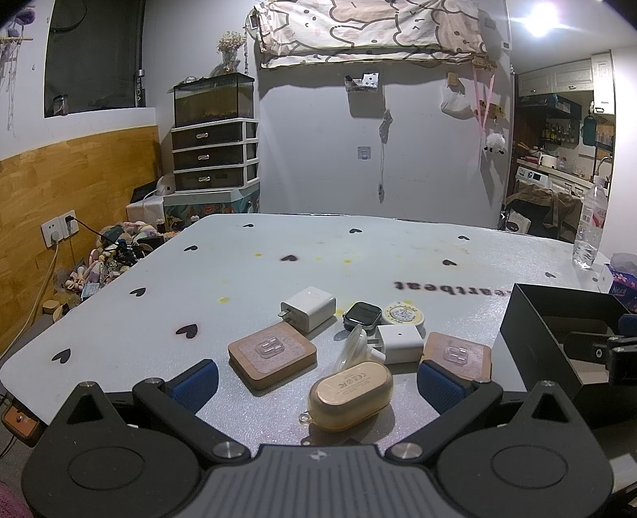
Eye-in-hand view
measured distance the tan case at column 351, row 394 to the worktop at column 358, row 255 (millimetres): 350
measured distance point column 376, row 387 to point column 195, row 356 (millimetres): 196
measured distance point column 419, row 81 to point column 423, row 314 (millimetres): 1114
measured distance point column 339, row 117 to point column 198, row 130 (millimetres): 574
